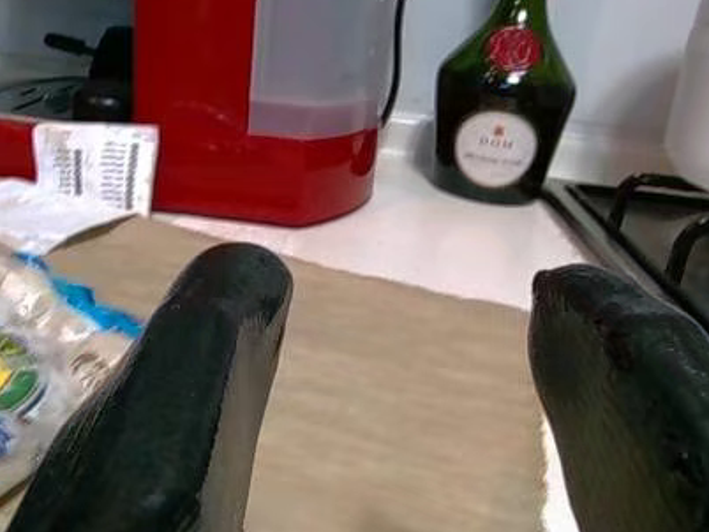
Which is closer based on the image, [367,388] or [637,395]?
[637,395]

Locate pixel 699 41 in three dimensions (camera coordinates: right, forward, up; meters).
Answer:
(0.213, 0.434, 0.139)

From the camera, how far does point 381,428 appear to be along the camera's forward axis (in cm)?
23.0

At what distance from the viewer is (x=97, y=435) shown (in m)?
0.06

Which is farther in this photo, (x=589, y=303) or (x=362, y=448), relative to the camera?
(x=362, y=448)

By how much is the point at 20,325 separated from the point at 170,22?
21.5cm

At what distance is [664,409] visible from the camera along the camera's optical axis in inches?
2.62

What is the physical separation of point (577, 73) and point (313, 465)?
1.601 ft

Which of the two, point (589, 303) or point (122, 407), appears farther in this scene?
point (589, 303)

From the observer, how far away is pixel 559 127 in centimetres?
51.3

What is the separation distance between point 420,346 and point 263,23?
0.20 metres

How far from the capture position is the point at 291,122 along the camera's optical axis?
398 millimetres

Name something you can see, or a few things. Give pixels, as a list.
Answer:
- dark green glass bottle (503, 69)

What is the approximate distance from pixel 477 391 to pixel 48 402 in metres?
0.14

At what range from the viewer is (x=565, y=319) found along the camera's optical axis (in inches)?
3.56

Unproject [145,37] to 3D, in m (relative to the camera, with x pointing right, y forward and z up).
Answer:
(-0.114, 0.382, 0.125)

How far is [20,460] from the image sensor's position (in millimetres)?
181

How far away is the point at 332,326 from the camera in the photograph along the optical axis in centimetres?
29.6
